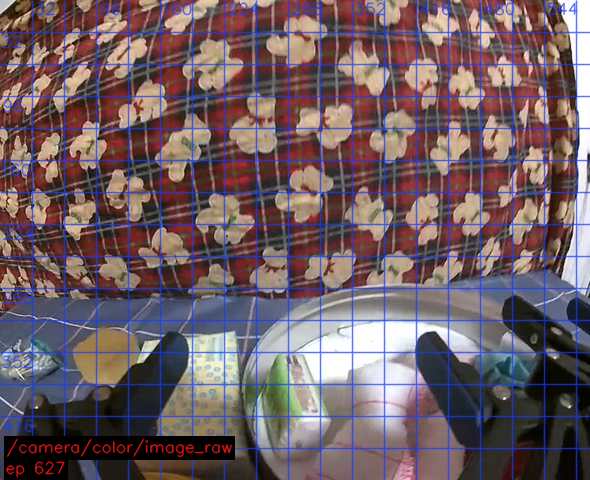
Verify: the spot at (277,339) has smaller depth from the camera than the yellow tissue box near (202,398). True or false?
False.

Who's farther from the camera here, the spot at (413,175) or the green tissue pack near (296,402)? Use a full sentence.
Comparing how far the spot at (413,175) and the green tissue pack near (296,402) are from the camera, the farther is the spot at (413,175).

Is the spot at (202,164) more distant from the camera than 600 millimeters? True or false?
False.

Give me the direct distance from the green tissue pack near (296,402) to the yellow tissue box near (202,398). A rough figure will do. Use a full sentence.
Going straight from the green tissue pack near (296,402) to the yellow tissue box near (202,398) covers 64 millimeters.

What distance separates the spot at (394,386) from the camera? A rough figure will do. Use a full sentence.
In camera coordinates, the spot at (394,386) has a depth of 142 millimeters.

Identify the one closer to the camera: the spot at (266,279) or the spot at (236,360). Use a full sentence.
The spot at (266,279) and the spot at (236,360) differ in depth, and the closer of them is the spot at (236,360).

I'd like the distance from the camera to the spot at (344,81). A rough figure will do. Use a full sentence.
The range from the camera to the spot at (344,81) is 312 millimeters.

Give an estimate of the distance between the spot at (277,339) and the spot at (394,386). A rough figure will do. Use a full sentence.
Going straight from the spot at (277,339) to the spot at (394,386) covers 112 millimeters.

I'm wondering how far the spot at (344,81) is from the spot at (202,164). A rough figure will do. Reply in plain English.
Straight-line distance, the spot at (202,164) to the spot at (344,81): 212 millimeters.

